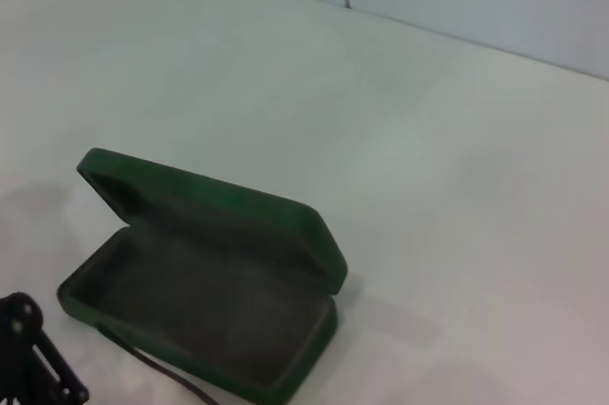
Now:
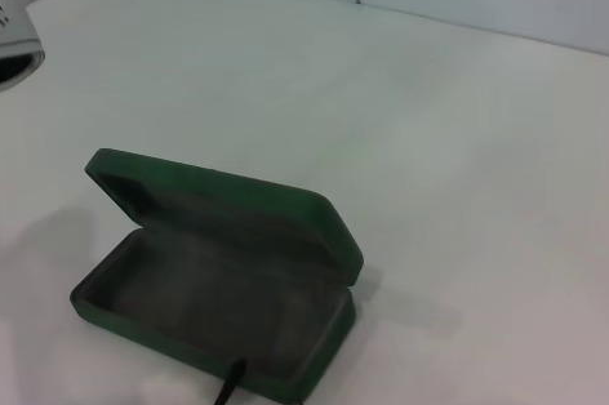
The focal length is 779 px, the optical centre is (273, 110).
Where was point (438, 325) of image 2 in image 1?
[416, 335]
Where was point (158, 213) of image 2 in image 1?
[145, 213]
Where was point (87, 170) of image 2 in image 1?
[78, 169]
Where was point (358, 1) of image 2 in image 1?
[347, 5]
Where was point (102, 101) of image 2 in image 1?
[90, 93]
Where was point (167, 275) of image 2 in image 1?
[153, 274]
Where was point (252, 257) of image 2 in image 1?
[237, 260]
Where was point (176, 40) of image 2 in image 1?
[165, 35]
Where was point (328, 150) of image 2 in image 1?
[314, 155]
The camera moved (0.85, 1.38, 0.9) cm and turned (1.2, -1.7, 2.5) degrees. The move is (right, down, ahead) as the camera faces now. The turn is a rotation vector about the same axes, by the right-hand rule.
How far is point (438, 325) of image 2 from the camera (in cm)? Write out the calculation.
Same point in image 1: (416, 335)
Lens distortion: small
With the camera's turn undone = (416, 335) rotated by (-1.2, 1.7, -2.5) degrees = (451, 347)
Disparity in y = 347 − 325 = 22 px
Pixels from centre = 347 − 110 = 237 px
Depth = (focal length × move down − pixels from centre × move ahead) / disparity = (779 × 1.38 − 237 × 0.9) / 22 = (1075.02 − 213.3) / 22 = 861.72 / 22 = 39.2 cm
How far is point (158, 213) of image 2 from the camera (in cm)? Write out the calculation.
Same point in image 1: (145, 213)
Lens distortion: small
With the camera's turn undone = (145, 213) rotated by (-1.2, 1.7, -2.5) degrees = (173, 234)
Disparity in y = 234 − 213 = 21 px
Pixels from centre = 234 − 110 = 124 px
Depth = (focal length × move down − pixels from centre × move ahead) / disparity = (779 × 1.38 − 124 × 0.9) / 21 = (1075.02 − 111.6) / 21 = 963.42 / 21 = 45.9 cm
